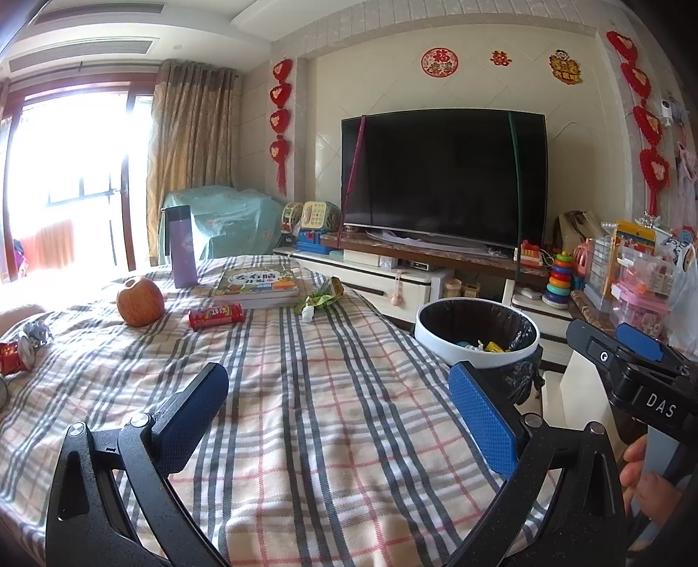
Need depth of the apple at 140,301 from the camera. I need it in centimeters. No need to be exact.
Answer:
38
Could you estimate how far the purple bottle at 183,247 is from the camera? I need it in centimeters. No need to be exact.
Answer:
55
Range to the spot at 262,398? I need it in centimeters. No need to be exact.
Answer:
26
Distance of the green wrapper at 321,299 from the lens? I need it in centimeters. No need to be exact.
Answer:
45
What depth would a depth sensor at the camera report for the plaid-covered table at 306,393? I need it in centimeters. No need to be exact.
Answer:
27
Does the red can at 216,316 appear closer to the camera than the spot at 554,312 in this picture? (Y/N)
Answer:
Y
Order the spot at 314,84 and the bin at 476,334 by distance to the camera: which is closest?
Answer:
bin at 476,334
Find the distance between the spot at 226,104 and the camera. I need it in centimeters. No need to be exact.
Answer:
220
